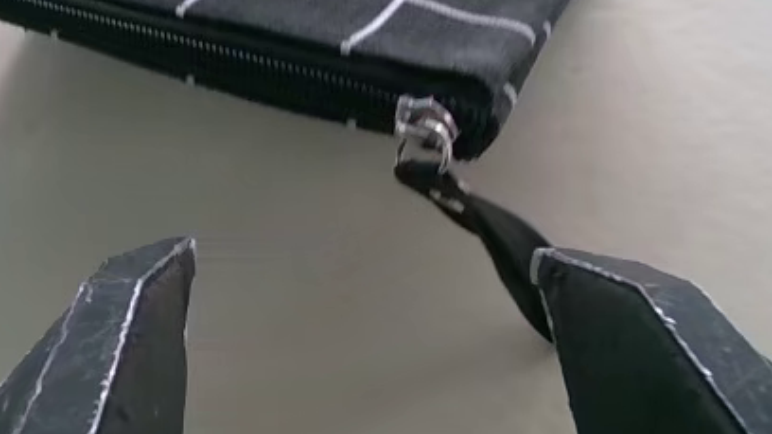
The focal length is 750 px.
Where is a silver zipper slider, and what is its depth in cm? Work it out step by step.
Location: (426, 131)
Opposite edges: (422, 160), (429, 97)
Span in pixels = √((429 - 422)² + (160 - 97)²) = 63 px
Actual span ≈ 1.0 cm
Distance = focal length · actual span / span in pixels = 750 · 1.0 / 63 = 11.9 cm
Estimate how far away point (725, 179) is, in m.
0.16
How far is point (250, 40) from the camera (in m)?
0.14
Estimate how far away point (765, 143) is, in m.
0.17
